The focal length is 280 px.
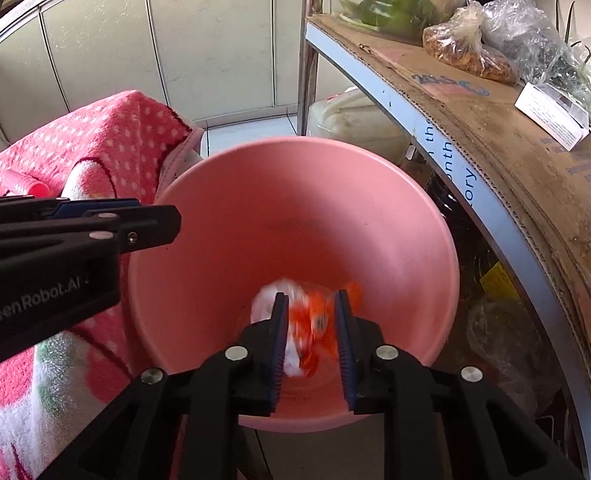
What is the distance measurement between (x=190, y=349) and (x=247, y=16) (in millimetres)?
927

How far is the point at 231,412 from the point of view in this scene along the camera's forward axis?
5.8cm

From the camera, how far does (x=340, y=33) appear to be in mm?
283

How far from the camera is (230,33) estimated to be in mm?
710

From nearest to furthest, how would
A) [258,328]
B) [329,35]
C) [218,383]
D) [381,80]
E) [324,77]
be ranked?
[218,383] < [258,328] < [381,80] < [329,35] < [324,77]

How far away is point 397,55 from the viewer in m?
0.233

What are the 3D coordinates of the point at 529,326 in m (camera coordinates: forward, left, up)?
(0.318, -0.369, -0.145)

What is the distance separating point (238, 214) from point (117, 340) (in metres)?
0.173

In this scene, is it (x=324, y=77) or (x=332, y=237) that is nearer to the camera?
(x=332, y=237)

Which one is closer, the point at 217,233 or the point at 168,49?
the point at 217,233

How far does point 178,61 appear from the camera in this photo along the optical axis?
0.736 meters

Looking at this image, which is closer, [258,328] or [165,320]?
[258,328]

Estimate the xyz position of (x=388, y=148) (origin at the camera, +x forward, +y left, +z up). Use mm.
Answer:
(459, -164, 161)

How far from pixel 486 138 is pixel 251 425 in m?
0.215

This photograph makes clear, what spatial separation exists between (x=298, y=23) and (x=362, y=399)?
1.007m

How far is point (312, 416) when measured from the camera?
0.388ft

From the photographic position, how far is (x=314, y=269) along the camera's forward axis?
356 millimetres

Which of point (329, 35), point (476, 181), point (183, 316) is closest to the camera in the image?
point (476, 181)

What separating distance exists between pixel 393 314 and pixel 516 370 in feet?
0.722

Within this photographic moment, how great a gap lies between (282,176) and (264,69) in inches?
31.70

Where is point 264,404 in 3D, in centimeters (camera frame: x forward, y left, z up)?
(6.5, 0.9, -4.3)

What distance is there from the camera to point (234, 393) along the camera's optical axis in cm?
6.6

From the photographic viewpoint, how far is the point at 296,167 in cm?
25.4
